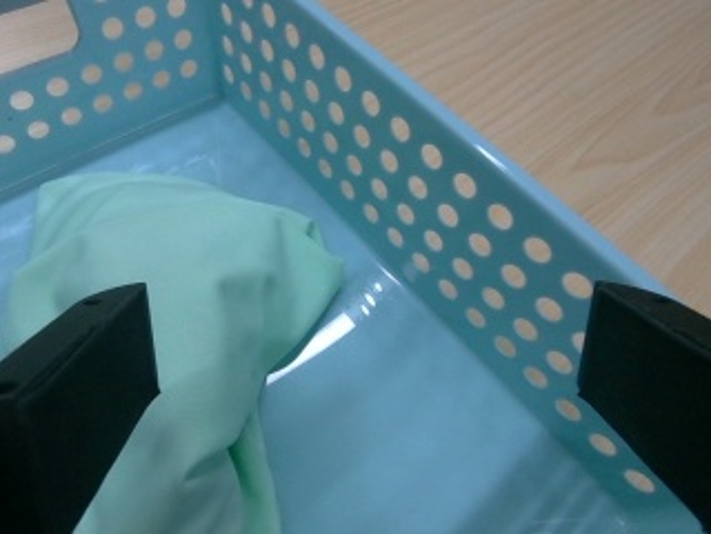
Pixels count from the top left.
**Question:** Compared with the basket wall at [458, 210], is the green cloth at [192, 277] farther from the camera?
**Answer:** No

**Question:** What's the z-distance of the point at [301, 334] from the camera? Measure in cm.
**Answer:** 18.4 cm

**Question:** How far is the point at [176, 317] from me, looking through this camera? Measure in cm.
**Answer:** 12.7 cm

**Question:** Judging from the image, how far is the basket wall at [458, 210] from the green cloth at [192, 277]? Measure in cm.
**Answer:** 8.9 cm

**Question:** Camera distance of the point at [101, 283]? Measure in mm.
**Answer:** 141 mm

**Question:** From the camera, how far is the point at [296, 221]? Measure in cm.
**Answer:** 19.5 cm

